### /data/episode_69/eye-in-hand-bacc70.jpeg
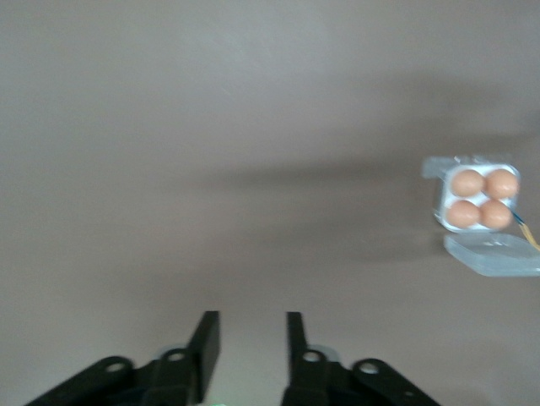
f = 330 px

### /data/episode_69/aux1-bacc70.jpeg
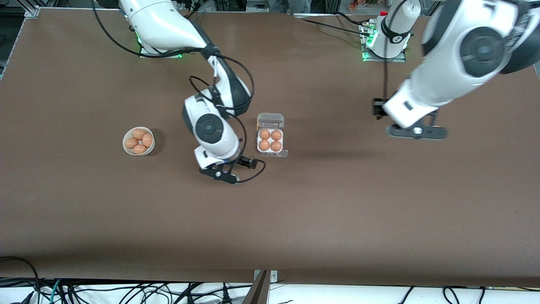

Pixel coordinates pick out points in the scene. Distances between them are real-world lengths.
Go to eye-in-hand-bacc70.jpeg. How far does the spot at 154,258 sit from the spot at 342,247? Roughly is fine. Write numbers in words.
three hundred nine millimetres

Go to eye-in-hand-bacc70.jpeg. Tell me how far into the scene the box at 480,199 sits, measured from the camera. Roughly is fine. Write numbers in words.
four hundred seventy-six millimetres

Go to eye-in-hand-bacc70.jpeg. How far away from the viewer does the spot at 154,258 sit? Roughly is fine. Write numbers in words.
five hundred thirty-nine millimetres

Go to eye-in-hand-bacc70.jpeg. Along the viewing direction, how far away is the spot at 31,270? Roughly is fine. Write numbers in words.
five hundred forty-six millimetres

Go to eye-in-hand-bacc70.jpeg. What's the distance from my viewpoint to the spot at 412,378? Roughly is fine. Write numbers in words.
six hundred seventeen millimetres

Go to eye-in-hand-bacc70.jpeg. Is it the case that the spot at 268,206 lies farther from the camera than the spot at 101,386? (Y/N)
Y

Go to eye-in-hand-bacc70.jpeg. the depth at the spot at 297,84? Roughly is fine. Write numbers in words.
four hundred fifty-seven millimetres

